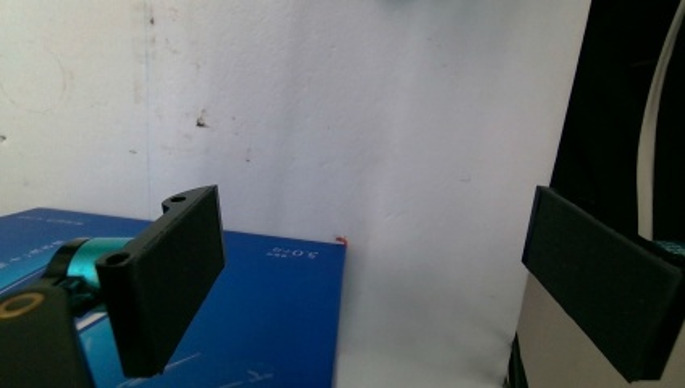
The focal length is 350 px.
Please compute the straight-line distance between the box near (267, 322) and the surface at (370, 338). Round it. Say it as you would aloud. Fifteen centimetres
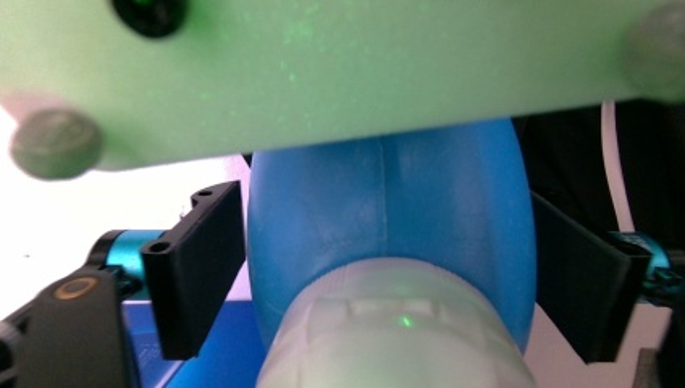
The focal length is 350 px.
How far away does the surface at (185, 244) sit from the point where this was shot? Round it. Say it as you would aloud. Seven centimetres
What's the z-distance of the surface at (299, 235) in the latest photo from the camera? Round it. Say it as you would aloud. Seven centimetres
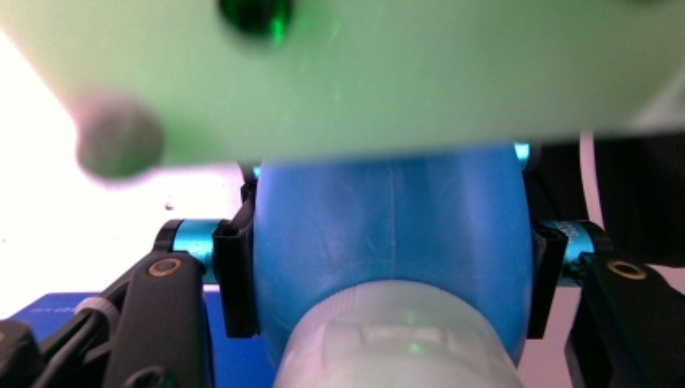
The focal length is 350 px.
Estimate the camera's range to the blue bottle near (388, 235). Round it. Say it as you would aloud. Seven centimetres
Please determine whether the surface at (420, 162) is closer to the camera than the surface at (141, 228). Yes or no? Yes
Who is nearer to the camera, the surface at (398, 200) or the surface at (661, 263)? The surface at (398, 200)
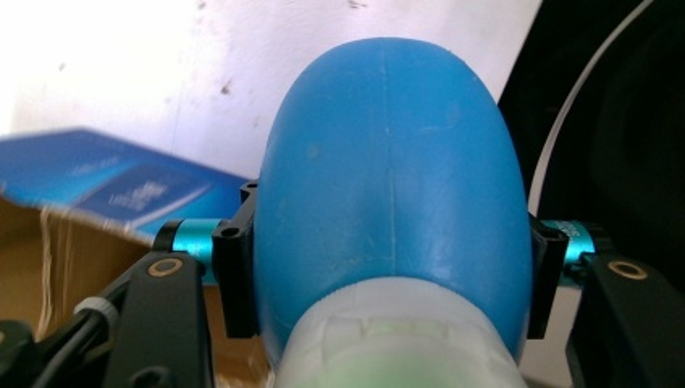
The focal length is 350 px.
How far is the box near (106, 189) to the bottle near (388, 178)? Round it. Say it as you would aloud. Twenty-four centimetres
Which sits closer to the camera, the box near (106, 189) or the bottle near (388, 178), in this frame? The bottle
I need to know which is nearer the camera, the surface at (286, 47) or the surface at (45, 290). The surface at (45, 290)
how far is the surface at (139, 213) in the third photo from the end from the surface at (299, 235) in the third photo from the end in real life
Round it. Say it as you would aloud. Twenty-seven centimetres
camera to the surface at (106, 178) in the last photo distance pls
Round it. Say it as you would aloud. Twenty-six centimetres
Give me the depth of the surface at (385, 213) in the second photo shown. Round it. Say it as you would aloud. Seven centimetres
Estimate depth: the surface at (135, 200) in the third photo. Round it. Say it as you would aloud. Twenty-nine centimetres
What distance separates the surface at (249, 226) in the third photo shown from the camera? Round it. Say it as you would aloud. Eight centimetres
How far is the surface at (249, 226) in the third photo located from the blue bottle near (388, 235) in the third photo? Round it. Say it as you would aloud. Three centimetres
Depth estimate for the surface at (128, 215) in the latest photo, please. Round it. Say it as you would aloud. Twenty-two centimetres
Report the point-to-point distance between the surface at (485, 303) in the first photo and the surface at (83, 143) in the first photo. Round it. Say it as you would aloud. Thirty-three centimetres
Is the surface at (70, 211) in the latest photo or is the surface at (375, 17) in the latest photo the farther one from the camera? The surface at (375, 17) in the latest photo
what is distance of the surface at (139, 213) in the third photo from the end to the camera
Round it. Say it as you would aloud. Twenty-nine centimetres
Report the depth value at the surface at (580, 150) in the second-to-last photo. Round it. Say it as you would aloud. Thirty-five centimetres
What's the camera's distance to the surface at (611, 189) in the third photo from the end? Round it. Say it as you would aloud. Thirty-four centimetres
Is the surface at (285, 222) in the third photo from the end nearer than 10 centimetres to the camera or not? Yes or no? Yes
